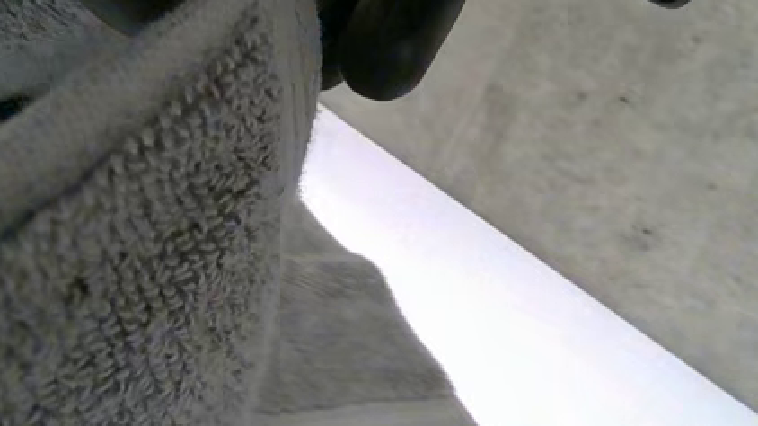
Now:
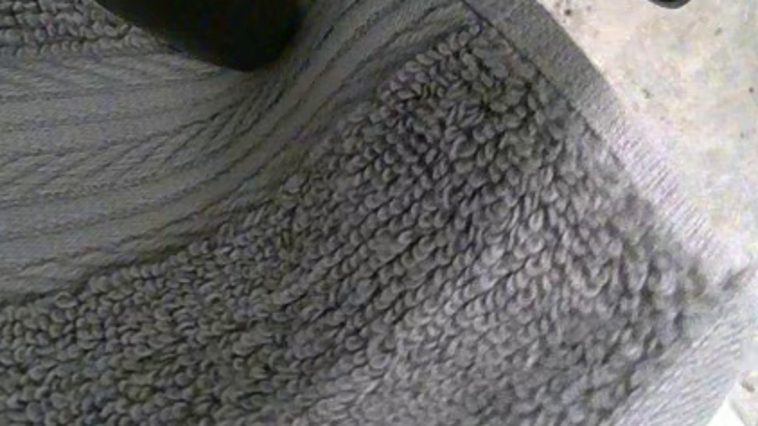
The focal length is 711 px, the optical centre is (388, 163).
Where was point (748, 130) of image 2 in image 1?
out of view
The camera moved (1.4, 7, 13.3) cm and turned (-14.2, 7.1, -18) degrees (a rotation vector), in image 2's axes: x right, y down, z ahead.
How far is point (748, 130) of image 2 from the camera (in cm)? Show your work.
Same point in image 1: out of view, so can't triangulate
Depth ≈ 46.8 cm
